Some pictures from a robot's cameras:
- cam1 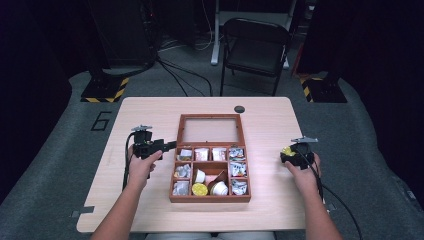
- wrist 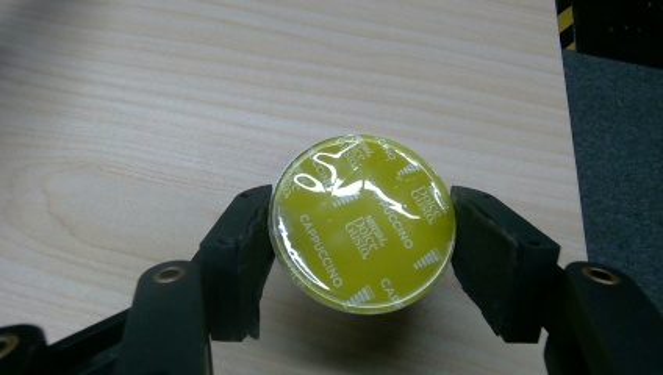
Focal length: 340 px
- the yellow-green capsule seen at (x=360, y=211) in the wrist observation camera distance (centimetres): 8.0
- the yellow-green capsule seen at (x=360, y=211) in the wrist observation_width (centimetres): 4.4
